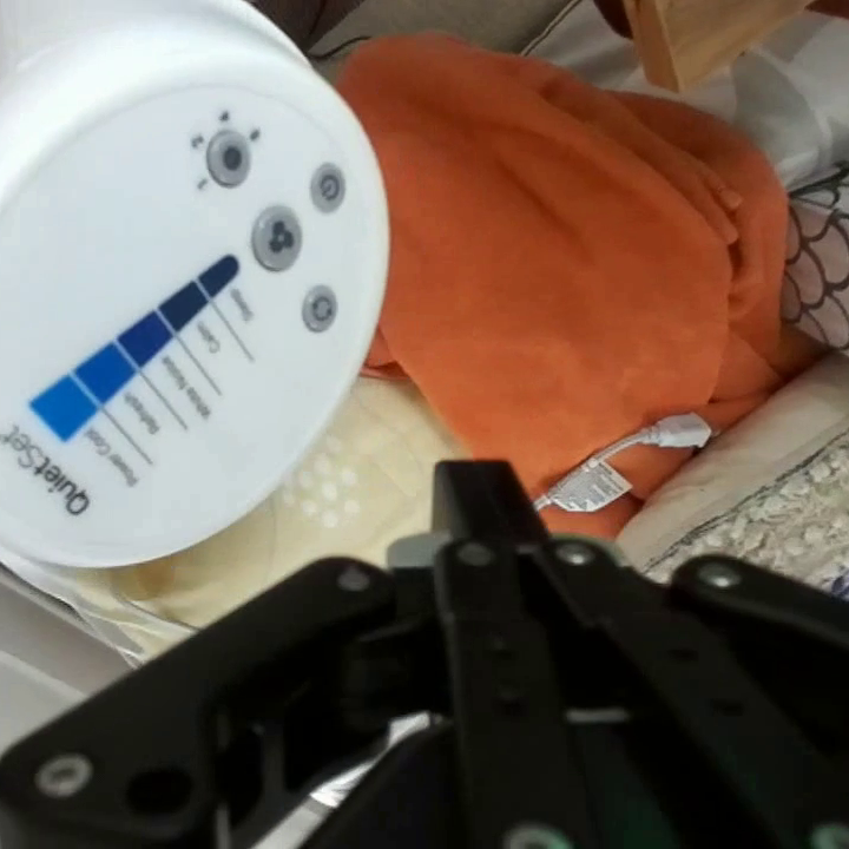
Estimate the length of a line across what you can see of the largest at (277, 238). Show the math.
Physical span ≈ 1.6 cm
Opposite edges: (277, 206), (277, 270)
Span in the image = 270 − 206 = 64 px
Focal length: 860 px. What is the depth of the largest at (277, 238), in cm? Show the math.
Distance from the camera = focal length × physical span ÷ span in the image = 860 × 1.6 ÷ 64 = 21.5 cm
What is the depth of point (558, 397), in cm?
58.5
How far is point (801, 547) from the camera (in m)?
0.645
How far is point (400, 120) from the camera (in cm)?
65.4
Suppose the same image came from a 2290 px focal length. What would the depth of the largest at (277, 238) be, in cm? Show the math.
Distance from the camera = focal length × physical span ÷ span in the image = 2290 × 1.6 ÷ 64 = 57.2 cm
